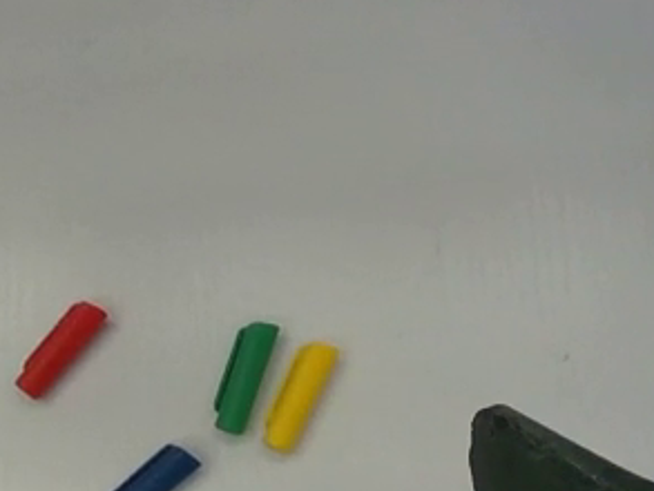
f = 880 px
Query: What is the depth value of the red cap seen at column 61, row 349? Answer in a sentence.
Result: I'd say 31.3 centimeters.
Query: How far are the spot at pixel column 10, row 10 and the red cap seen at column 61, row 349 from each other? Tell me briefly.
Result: ~15.3 centimeters
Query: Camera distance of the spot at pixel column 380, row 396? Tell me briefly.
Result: Maybe 32.1 centimeters.
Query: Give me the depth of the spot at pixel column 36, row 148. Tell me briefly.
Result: Roughly 34.8 centimeters.
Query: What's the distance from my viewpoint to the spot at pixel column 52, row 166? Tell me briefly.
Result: Around 34.5 centimeters.
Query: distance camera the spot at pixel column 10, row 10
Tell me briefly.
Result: Approximately 36.8 centimeters.
